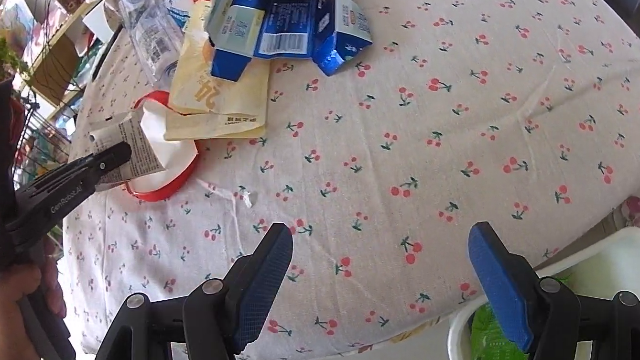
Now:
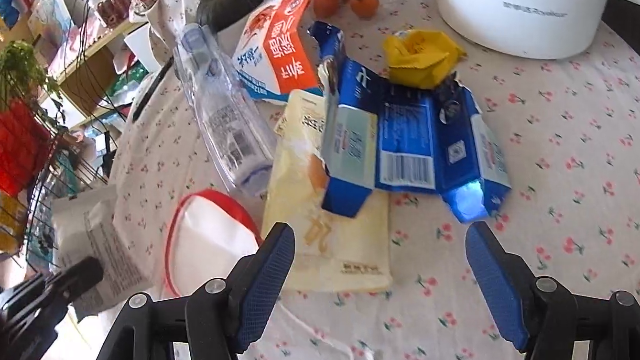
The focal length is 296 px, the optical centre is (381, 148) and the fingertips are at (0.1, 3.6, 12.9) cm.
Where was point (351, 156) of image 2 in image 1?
[236, 35]
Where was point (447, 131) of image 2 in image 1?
[320, 12]
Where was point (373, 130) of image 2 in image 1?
[258, 20]
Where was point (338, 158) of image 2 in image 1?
[224, 37]
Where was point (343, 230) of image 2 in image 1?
[229, 92]
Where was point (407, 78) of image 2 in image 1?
out of view
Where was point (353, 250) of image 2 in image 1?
[236, 105]
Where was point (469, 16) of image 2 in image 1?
out of view
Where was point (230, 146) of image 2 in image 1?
[153, 49]
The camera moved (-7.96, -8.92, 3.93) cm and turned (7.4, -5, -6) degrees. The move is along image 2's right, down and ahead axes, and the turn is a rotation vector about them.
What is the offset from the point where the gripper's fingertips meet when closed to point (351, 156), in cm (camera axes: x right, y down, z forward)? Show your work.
In image 1: (236, 35)
Lens distortion: too large to triangulate
Depth ≈ 21.2 cm
Right of the camera = (x - centre x) * depth / focal length = (351 - 381) * 21.2 / 296 = -2.1 cm
Down from the camera = (y - centre y) * depth / focal length = (156 - 148) * 21.2 / 296 = 0.6 cm
From the fingertips = (right, down, depth) - fingertips = (-2.1, 0.6, 21.2) - (0.1, 3.6, 12.9) = (-2.2, -3.0, 8.3) cm
Is that point where the fingertips would close? no
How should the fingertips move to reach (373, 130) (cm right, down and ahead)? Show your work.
In image 1: (258, 20)
Lens distortion: too large to triangulate
Depth ≈ 23.7 cm
Right of the camera = (x - centre x) * depth / focal length = (373 - 381) * 23.7 / 296 = -0.6 cm
Down from the camera = (y - centre y) * depth / focal length = (130 - 148) * 23.7 / 296 = -1.4 cm
From the fingertips = (right, down, depth) - fingertips = (-0.6, -1.4, 23.7) - (0.1, 3.6, 12.9) = (-0.7, -5.0, 10.8) cm
Is that point where the fingertips would close? no
